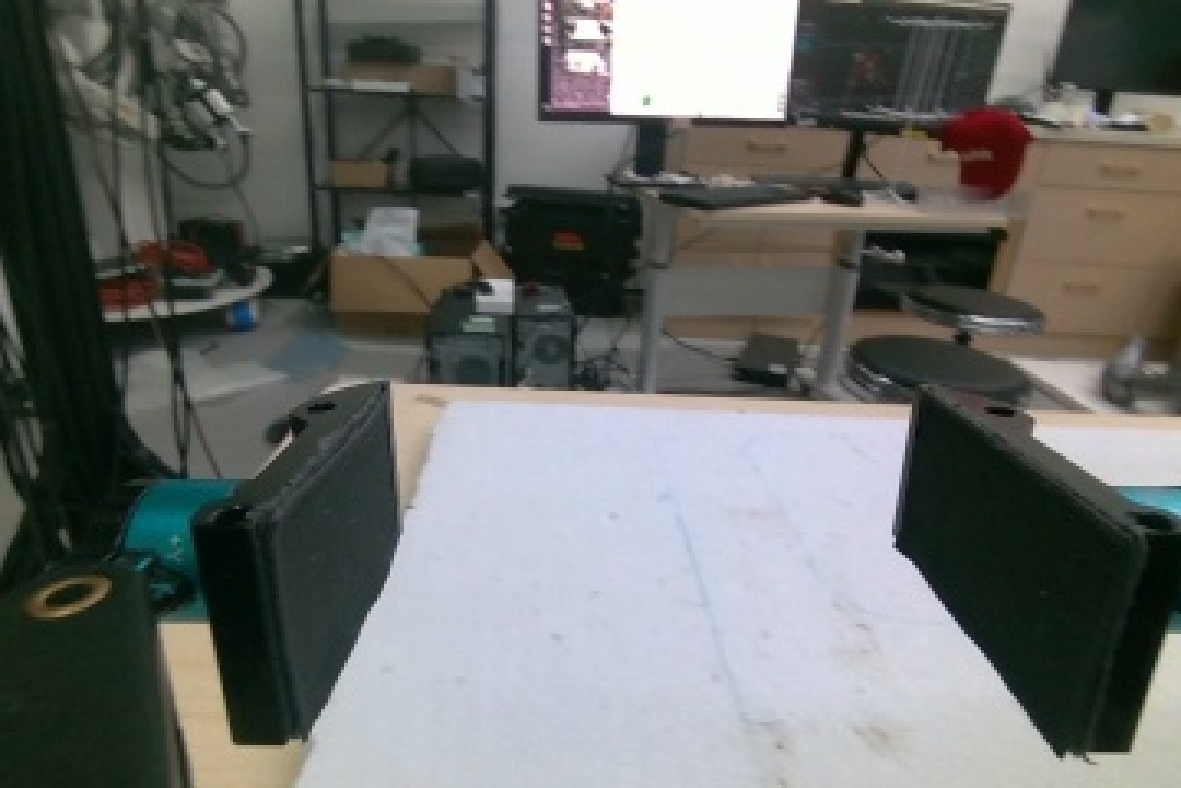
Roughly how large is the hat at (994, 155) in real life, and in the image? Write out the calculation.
Actual span ≈ 20.1 cm
Endpoints: (972, 110), (1010, 186)
Span in the image = √((1010 - 972)² + (186 - 110)²) = 85 px
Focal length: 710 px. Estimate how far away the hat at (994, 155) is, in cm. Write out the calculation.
Distance = focal length × actual span / span in the image = 710 × 20.1 / 85 = 167.9 cm
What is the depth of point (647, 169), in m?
1.875
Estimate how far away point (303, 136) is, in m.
2.865
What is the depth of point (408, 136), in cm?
322.1
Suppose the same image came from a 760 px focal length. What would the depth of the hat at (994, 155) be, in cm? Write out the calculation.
Distance = focal length × actual span / span in the image = 760 × 20.1 / 85 = 179.7 cm
